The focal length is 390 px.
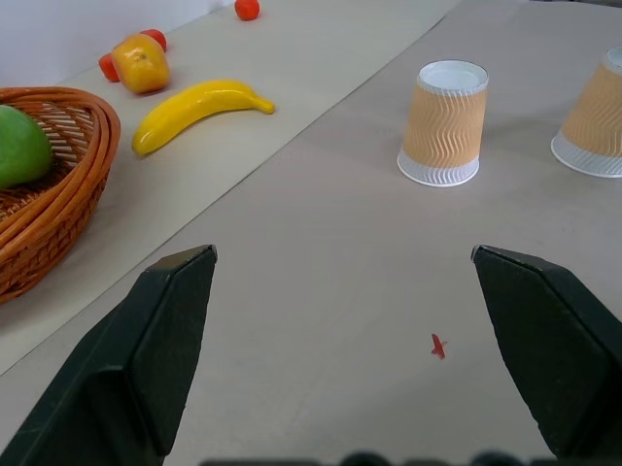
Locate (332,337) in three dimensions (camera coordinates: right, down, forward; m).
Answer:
(0.014, 0.065, 0.243)

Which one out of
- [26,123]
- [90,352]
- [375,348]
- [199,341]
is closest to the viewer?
[90,352]

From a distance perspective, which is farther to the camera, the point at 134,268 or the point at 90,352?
the point at 134,268

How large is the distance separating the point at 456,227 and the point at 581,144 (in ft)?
0.448

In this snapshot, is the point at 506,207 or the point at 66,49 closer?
the point at 506,207

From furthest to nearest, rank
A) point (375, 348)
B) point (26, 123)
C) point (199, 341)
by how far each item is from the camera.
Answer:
1. point (26, 123)
2. point (375, 348)
3. point (199, 341)

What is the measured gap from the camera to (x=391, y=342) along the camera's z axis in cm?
23.7

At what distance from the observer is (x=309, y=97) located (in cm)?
45.2

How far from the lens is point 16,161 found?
1.056ft

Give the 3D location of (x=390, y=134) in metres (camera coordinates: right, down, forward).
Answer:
(0.080, -0.101, 0.388)

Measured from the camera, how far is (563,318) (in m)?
0.066

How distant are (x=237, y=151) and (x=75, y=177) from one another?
160mm

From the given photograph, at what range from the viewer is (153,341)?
6.4cm

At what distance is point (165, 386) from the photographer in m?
0.069

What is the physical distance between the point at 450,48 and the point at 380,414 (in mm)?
491

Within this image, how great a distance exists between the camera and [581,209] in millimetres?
297

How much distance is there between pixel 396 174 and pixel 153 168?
9.30 inches

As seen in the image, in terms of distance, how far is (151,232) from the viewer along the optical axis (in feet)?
1.053

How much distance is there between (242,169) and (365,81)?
8.31 inches

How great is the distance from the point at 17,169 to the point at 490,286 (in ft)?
1.251

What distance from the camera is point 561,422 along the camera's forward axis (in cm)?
6.8

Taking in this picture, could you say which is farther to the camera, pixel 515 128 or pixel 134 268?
pixel 515 128

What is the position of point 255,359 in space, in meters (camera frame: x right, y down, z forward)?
(-0.034, 0.078, 0.238)
